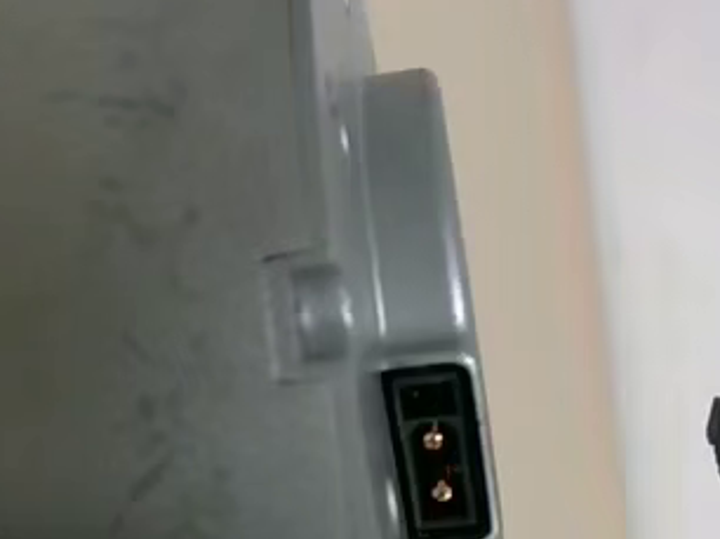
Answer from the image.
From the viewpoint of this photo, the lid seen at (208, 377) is 65 millimetres away.
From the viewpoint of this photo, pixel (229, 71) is 69 millimetres away.
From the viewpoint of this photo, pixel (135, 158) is 66 millimetres away.
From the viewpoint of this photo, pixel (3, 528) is 63 millimetres away.
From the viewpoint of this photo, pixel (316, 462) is 65 millimetres away.
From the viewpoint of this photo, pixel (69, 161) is 67 millimetres away.
